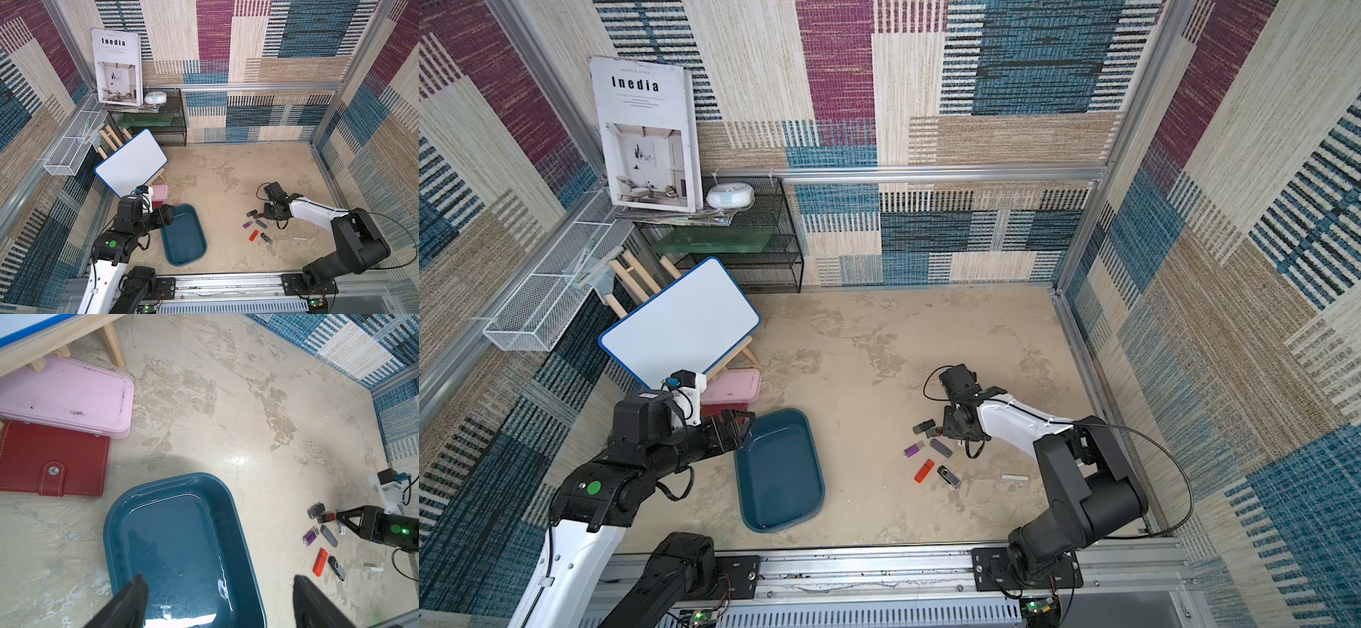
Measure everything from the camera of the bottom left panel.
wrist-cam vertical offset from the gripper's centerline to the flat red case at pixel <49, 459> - 0.3 centimeters up.
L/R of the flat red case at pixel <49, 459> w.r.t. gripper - Left.
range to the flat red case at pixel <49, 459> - 22.6 centimeters.
